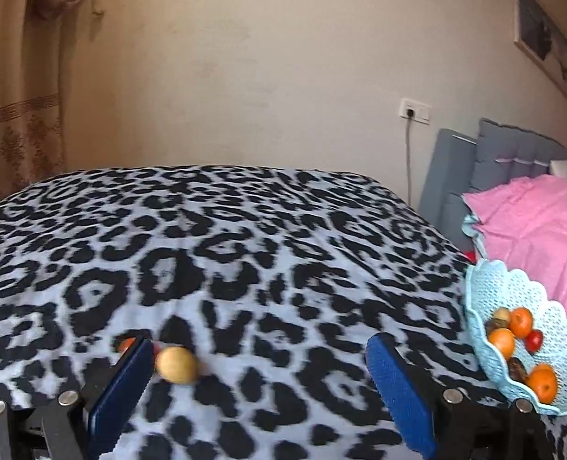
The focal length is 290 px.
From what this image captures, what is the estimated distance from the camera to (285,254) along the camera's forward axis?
1.016 feet

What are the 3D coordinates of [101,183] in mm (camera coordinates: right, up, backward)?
(-294, 84, -396)

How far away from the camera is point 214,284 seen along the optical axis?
256mm

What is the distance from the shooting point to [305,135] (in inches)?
45.02

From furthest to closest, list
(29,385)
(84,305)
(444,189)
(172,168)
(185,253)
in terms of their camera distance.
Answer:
1. (444,189)
2. (172,168)
3. (185,253)
4. (84,305)
5. (29,385)

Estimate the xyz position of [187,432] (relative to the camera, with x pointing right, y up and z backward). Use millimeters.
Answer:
(-58, -126, -138)

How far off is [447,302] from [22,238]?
0.529m

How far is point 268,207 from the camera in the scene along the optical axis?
1.332 ft

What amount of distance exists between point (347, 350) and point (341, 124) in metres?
1.099

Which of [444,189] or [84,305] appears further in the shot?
[444,189]

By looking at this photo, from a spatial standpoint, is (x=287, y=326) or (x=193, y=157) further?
(x=193, y=157)

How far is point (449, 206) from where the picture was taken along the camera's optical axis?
1.192 meters

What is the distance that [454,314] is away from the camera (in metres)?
0.275

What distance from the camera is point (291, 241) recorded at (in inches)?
13.03

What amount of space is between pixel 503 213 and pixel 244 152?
3.852 ft

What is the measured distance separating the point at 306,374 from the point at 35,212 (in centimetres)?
42.1

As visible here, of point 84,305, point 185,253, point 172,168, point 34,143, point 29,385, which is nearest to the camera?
point 29,385

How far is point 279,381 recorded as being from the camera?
18.5 centimetres

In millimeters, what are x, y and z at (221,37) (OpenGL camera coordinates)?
(-216, 744, -892)

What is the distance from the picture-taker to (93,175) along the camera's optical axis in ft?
1.367

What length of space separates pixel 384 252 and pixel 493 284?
0.157 m

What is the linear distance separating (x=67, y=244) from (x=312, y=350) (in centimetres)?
28.4

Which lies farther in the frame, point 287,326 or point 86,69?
point 86,69
